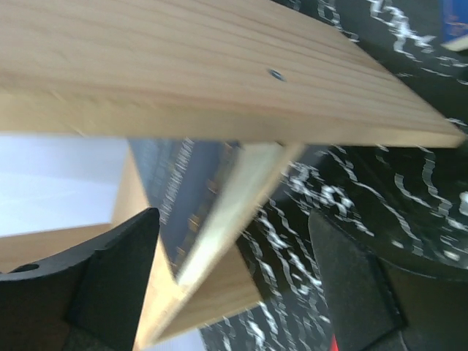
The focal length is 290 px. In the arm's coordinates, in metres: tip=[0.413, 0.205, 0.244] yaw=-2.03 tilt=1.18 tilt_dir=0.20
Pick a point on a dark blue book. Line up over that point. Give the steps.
Dark blue book: at (454, 25)
Where the gripper would land: (431, 191)
Error right in the image ≈ 0.024 m
Error up in the image ≈ 0.141 m
Image right, in the arm's axes = (cos(yaw), sin(yaw)) = (cos(-2.03), sin(-2.03)) = (-0.443, -0.896)
Image up, in the arm's axes = (-sin(yaw), cos(yaw)) = (0.896, -0.443)
Move = error right × image right + error up × image up = 0.024 × (-0.443, -0.896) + 0.141 × (0.896, -0.443) = (0.116, -0.084) m
Target = tip + move = (0.413, 0.205) + (0.116, -0.084) = (0.529, 0.121) m
Distance to move = √(0.116² + (-0.084)²) = 0.143 m
Lined up before moving (within 0.02 m)? 0.143 ≥ 0.02, so no
